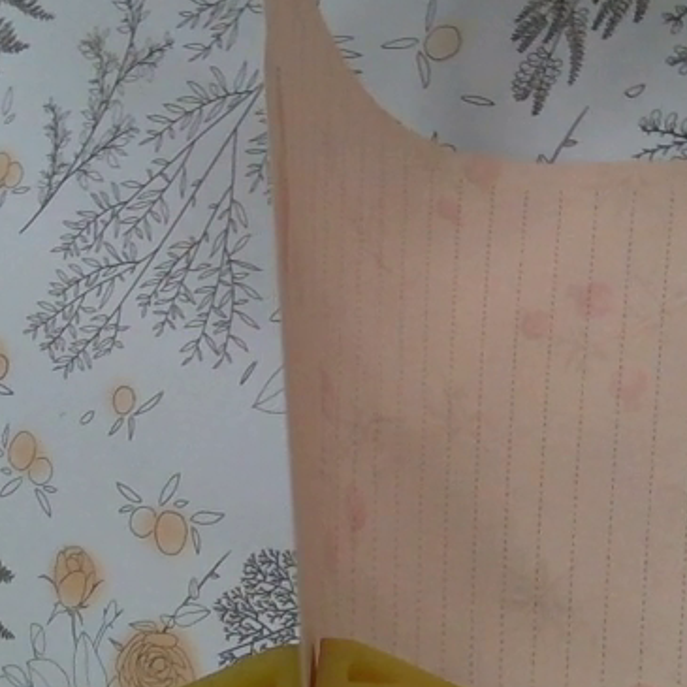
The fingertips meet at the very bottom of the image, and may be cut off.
Projected onto the approach axis, the distance from the fingertips to the letter at (591, 430) comes to 8 cm.
For alignment with the letter at (591, 430), the direction of travel is right.
